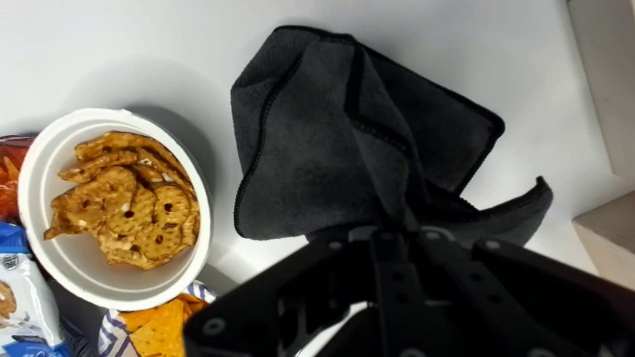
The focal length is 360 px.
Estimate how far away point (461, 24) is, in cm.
27.0
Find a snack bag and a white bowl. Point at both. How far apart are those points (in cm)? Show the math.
Snack bag: at (31, 337), depth ≈ 32.2 cm
White bowl: at (117, 286), depth ≈ 29.6 cm
Gap in the image plane ≈ 10.5 cm
Depth gap = 32.2 - 29.6 = 2.6 cm
Straight-line distance = sqrt(gap in the image plane^2 + depth gap^2) = sqrt(10.5^2 + 2.6^2) = 10.8 cm
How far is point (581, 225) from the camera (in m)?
0.271
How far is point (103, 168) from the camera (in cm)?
30.5
